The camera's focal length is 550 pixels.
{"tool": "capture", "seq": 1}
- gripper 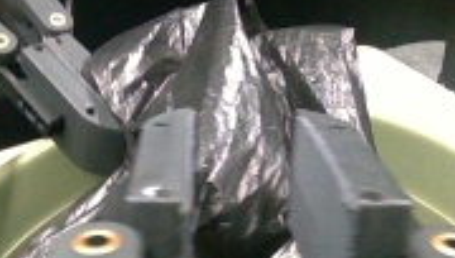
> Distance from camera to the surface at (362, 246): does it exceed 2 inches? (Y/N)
Y
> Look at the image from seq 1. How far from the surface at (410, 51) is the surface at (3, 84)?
65.3 inches
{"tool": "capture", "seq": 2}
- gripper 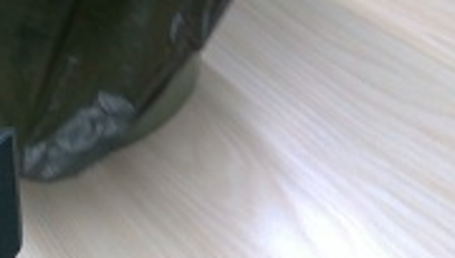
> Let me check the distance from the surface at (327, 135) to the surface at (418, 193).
I'd say 2.2 inches.
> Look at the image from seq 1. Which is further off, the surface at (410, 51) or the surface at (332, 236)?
The more distant is the surface at (410, 51).
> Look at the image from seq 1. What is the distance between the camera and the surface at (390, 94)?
Looks like 24.1 inches.
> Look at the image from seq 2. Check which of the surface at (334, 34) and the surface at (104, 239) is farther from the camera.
the surface at (334, 34)
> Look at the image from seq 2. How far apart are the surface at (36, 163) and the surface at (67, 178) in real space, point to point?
approx 1.6 inches
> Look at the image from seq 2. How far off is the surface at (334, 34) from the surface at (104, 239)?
Around 8.2 inches, point to point.
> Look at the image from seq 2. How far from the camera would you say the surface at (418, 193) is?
About 10.8 inches from the camera.
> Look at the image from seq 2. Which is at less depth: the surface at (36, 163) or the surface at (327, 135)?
That's the surface at (36, 163).
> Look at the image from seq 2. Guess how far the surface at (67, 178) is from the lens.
Roughly 11.0 inches.
